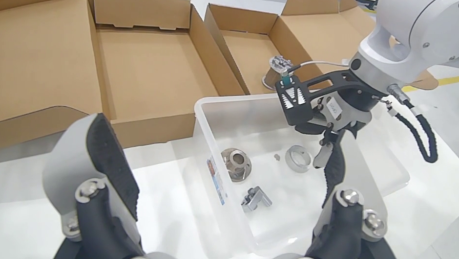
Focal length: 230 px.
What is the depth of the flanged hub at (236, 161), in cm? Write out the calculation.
Real size ≈ 5.3 cm
Endpoints: (231, 148), (244, 179)
Size in pixels = √((244 − 231)² + (179 − 148)²) = 34 px
Depth = focal length × real size ÷ size in pixels = 230 × 5.3 ÷ 34 = 35.9 cm
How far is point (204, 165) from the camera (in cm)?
34.1
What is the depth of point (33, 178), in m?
0.295
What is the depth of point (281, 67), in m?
0.467
